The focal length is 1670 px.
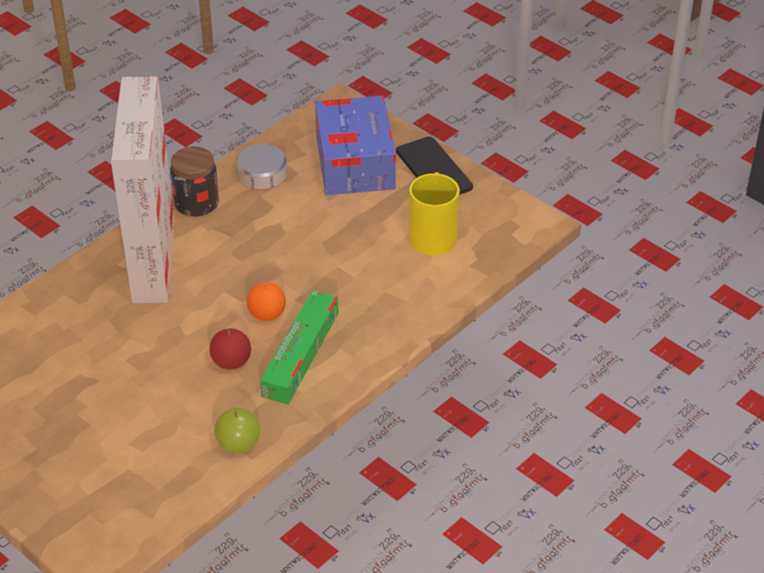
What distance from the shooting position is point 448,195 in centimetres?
268.3

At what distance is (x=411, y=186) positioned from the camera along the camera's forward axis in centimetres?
264.3

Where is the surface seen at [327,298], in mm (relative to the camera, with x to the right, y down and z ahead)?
(-84, 19, 2560)

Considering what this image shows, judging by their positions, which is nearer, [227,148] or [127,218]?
[127,218]

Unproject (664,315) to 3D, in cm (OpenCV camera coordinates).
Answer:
(63.0, 6.6, 371.5)

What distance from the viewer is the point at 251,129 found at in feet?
13.719

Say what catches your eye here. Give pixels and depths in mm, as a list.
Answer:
- can (261, 166): 2787 mm

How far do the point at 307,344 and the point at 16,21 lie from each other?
2345 millimetres

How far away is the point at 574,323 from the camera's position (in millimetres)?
3698

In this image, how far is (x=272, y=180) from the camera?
9.139ft

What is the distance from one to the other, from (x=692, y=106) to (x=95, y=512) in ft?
7.870

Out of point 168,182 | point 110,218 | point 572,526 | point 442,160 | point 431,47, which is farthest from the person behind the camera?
point 431,47

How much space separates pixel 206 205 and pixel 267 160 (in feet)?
0.464

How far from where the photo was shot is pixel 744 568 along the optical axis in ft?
10.584

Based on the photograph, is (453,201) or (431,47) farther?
(431,47)

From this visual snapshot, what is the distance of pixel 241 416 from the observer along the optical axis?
2.360 metres

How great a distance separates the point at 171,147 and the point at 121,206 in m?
1.689

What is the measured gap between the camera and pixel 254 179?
2.779 meters
